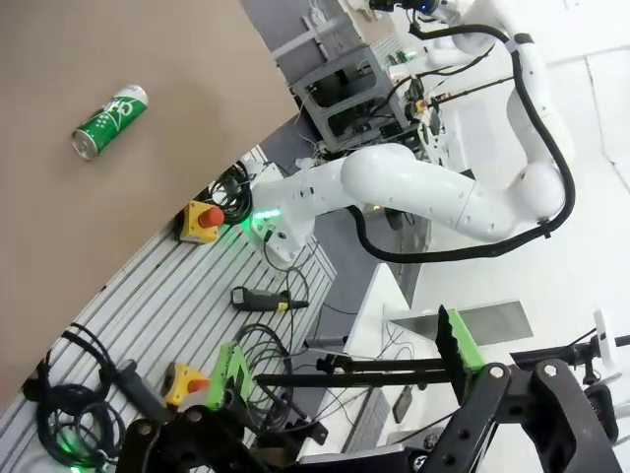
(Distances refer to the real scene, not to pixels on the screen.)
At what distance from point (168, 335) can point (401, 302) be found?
86.3 centimetres

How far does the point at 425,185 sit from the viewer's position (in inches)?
23.99

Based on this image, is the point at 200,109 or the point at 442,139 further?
the point at 442,139

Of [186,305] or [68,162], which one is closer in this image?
[68,162]

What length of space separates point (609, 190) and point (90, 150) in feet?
14.466

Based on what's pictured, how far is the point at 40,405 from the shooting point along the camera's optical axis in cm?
38.5

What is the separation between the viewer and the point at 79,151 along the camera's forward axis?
42.3 centimetres

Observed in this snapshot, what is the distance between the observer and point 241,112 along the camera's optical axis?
73.0 centimetres

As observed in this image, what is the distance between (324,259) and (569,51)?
4.226m

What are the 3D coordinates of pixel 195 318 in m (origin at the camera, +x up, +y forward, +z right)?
(-0.159, 0.703, -0.251)

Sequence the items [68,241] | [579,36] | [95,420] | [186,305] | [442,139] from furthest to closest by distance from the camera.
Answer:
[579,36]
[442,139]
[186,305]
[95,420]
[68,241]

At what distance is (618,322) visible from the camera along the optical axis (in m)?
2.033

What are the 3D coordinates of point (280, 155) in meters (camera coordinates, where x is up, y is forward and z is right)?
(0.588, 2.370, -0.245)

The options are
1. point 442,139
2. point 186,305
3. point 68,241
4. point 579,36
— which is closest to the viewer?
point 68,241

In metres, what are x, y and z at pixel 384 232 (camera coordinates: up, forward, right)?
(0.098, 3.481, 0.672)

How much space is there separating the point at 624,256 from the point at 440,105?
87.41 inches

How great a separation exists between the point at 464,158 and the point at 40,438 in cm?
265.7

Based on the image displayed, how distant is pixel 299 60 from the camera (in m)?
2.859

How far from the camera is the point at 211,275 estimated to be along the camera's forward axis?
75.6cm

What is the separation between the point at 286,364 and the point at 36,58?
856 mm

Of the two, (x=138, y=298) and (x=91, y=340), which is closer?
(x=91, y=340)

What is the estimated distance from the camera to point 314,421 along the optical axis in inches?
30.68

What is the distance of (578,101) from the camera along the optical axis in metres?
3.364
